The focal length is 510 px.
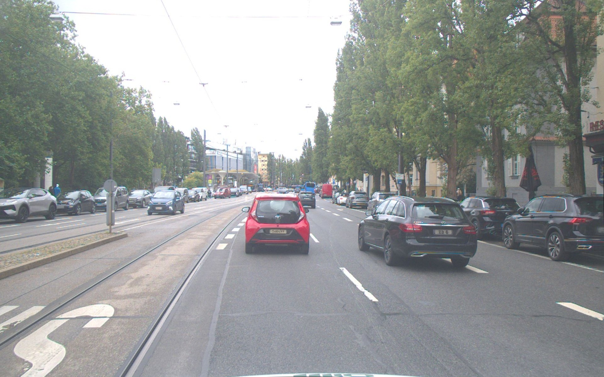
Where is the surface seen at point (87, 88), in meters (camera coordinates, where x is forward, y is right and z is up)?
(51.14, -22.05, 9.31)

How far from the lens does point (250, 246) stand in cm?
1206

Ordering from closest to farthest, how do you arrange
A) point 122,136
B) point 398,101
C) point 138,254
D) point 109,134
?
1. point 138,254
2. point 398,101
3. point 109,134
4. point 122,136

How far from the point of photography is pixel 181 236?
17089 millimetres

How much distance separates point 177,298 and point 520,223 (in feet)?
36.2

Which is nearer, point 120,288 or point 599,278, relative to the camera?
point 120,288

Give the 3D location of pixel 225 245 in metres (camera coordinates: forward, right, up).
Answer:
(14.42, -2.31, -1.62)

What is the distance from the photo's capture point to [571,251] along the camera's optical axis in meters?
12.3

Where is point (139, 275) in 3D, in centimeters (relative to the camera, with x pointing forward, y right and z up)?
(919, -302, -155)

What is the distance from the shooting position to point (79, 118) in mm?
47123

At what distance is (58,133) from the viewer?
46823 mm

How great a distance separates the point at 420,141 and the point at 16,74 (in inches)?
1563

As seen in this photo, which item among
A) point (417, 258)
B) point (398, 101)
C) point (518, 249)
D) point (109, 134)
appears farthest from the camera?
point (109, 134)

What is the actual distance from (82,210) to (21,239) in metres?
18.2

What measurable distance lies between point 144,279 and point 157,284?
2.10 feet

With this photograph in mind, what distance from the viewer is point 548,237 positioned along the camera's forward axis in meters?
13.2

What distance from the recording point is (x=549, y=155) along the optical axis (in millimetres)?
38794

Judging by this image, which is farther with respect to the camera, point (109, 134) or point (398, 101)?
point (109, 134)

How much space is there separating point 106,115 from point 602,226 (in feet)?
177

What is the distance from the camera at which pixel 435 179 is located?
66.2m

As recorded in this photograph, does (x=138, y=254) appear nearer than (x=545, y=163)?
Yes

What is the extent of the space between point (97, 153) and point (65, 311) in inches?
2138

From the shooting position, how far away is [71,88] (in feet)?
153
